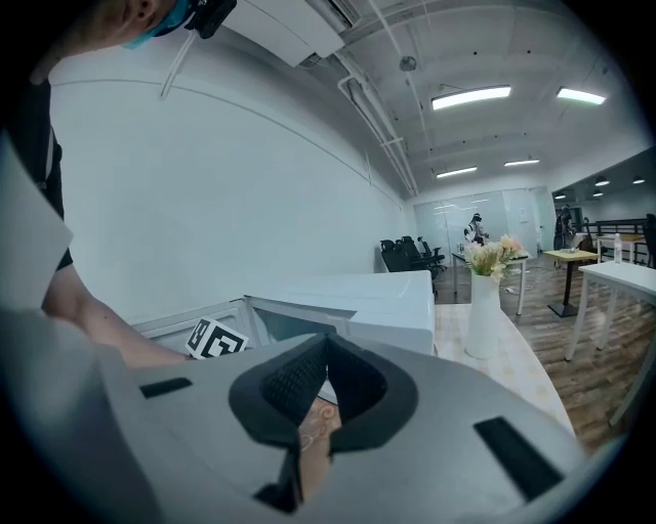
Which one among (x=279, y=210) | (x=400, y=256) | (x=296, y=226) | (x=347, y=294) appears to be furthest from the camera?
(x=400, y=256)

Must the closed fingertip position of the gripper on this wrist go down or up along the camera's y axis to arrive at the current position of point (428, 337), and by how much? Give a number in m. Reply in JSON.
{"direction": "down", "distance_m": 0.024}

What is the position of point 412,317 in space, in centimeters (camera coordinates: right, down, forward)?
(9.4, 6.6, 15.4)

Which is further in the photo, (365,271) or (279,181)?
(365,271)

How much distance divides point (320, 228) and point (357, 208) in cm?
79.9

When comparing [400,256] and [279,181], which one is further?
[400,256]

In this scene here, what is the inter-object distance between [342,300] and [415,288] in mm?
134

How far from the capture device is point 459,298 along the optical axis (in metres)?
2.262

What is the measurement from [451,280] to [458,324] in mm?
3754

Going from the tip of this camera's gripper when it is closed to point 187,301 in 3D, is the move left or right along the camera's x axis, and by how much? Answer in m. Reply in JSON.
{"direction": "left", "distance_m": 0.571}

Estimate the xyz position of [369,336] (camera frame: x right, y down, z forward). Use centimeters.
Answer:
(4.8, 9.0, 16.4)

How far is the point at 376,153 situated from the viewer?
2.803 meters

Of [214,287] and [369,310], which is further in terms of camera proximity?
[214,287]

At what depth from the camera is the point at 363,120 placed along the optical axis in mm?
2114

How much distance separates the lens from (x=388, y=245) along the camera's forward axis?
2140mm

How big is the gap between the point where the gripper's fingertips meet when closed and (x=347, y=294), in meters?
0.181

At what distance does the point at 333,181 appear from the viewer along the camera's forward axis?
1.448 metres

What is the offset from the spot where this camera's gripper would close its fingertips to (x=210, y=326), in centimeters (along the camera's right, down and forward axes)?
(-16.9, 5.0, 8.2)

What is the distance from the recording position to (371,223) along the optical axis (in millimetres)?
2107

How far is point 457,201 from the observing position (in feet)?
12.143

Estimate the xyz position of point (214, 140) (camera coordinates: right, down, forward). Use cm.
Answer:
(-59.5, -62.3, 58.5)

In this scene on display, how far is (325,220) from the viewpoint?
1.291m

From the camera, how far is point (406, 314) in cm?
16.3

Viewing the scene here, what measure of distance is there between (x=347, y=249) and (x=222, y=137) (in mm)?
1333

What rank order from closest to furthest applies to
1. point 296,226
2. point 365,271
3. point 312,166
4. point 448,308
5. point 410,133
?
point 448,308 → point 296,226 → point 312,166 → point 365,271 → point 410,133

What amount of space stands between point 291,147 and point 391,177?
328.3 cm

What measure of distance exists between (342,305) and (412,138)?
4488 mm
